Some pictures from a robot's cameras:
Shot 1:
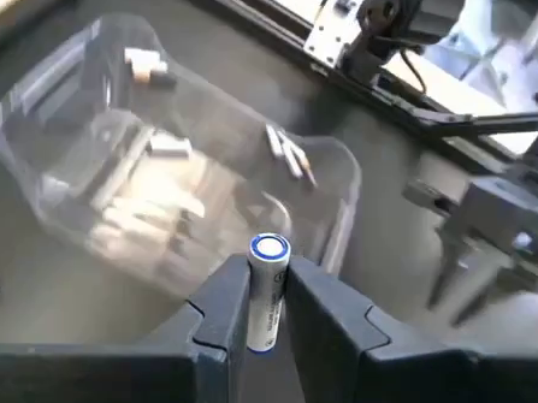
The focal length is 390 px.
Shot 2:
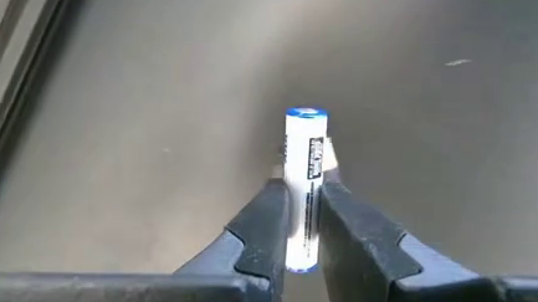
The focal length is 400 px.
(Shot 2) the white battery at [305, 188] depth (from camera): 0.103 m.
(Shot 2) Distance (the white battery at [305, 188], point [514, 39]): 0.132 m.
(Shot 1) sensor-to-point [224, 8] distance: 0.545 m.
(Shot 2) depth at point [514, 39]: 0.171 m.
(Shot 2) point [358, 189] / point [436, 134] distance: 0.042 m.
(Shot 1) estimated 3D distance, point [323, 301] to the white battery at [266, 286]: 0.027 m.
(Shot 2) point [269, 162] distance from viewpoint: 0.184 m.
